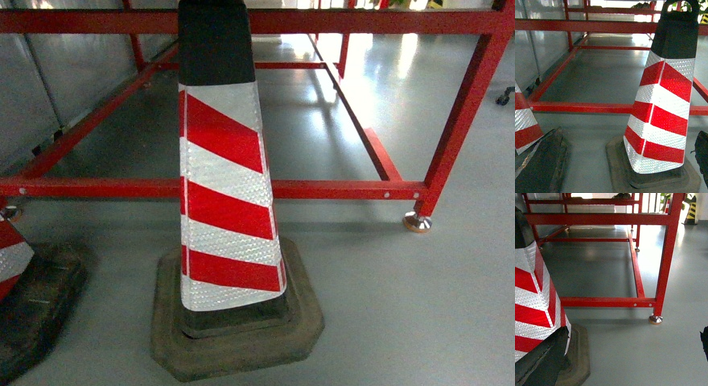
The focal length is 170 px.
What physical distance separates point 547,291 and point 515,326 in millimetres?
149

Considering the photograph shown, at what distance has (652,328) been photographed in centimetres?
89.1

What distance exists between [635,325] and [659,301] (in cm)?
18.9

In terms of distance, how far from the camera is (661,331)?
2.858 feet

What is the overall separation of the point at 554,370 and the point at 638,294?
2.855 feet

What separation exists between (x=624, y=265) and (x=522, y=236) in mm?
1281

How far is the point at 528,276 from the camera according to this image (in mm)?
493

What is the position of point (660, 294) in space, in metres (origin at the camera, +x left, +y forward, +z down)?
(-0.250, 0.836, 0.024)

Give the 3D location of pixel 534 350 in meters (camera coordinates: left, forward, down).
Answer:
(0.035, 0.077, 0.028)

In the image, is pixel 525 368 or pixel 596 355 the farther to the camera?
pixel 596 355

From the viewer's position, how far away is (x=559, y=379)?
2.075 feet

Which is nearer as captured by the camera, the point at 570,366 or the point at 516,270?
the point at 516,270

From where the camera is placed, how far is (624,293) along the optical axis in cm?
119.8

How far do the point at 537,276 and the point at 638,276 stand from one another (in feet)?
2.410

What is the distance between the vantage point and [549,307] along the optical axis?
1.870 feet

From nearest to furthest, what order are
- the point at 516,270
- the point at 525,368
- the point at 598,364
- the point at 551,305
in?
the point at 525,368, the point at 516,270, the point at 551,305, the point at 598,364

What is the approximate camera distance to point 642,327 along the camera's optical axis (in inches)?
35.44

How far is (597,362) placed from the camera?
0.717 meters

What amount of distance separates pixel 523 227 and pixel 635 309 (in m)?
0.751

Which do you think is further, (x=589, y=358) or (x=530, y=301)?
(x=589, y=358)

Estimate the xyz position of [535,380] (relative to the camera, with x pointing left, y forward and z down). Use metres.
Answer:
(0.031, 0.068, 0.037)

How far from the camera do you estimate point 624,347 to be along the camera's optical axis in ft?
2.575

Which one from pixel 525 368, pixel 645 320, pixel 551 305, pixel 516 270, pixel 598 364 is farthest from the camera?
pixel 645 320
